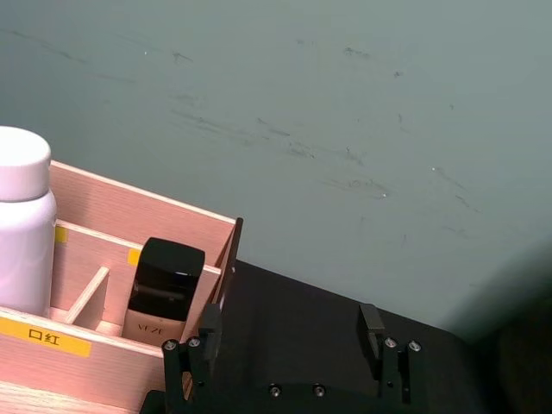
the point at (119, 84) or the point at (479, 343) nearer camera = point at (119, 84)
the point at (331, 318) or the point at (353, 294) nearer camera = point at (331, 318)
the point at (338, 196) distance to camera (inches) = 16.7
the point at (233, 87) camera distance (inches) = 14.6
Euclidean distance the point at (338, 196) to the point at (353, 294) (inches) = 6.4
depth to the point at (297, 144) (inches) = 15.6
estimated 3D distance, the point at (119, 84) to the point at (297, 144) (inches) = 8.3
